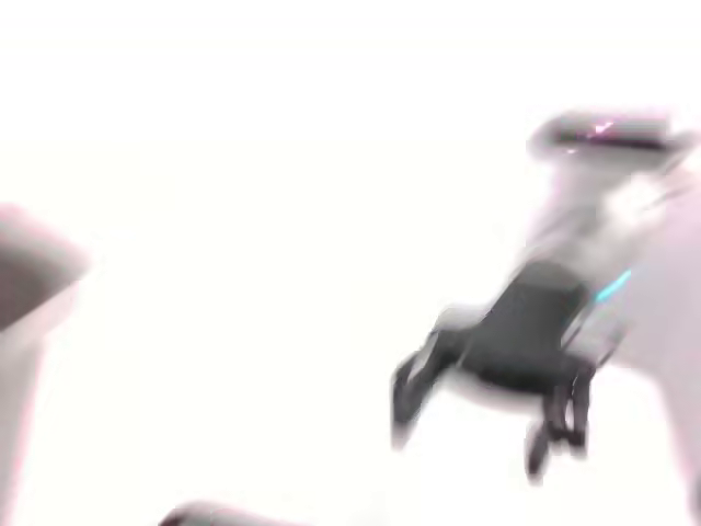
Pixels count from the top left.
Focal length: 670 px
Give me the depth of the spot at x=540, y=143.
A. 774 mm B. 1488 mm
A.
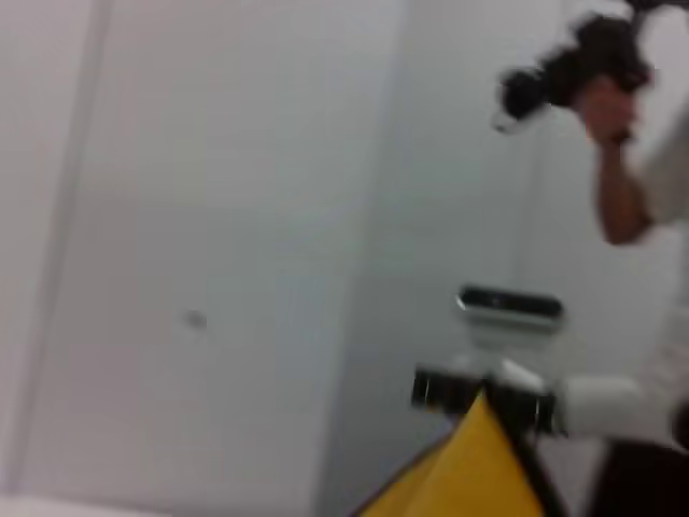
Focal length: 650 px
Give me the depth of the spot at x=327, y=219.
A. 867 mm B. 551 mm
A.
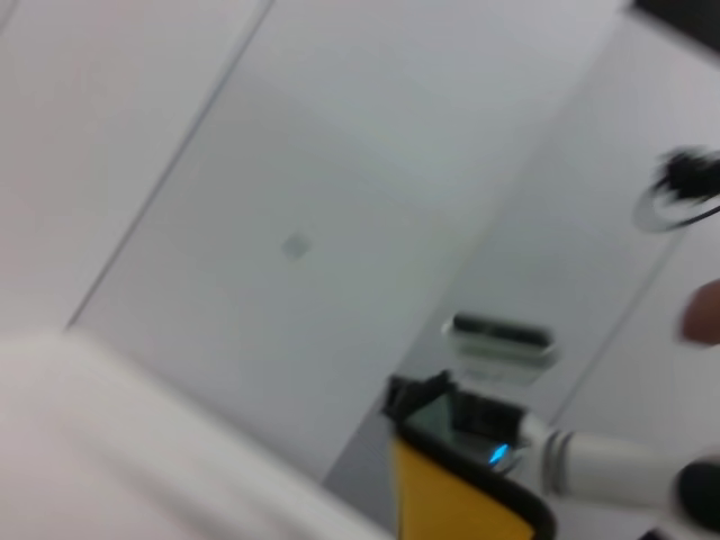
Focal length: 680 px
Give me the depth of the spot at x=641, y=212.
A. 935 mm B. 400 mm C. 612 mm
A.
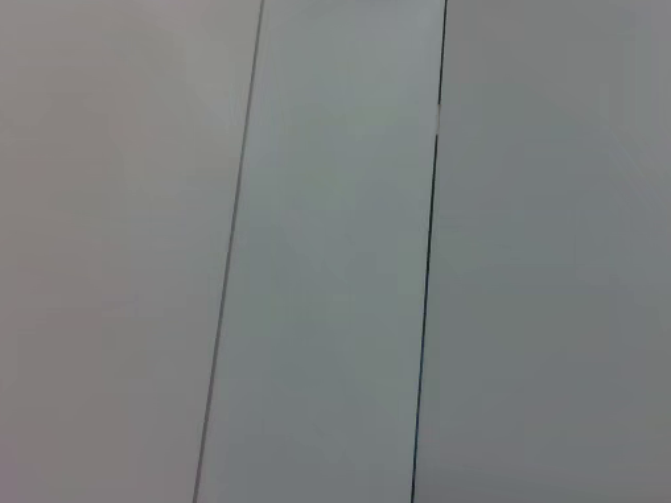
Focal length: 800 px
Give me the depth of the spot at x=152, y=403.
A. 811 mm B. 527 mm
B.
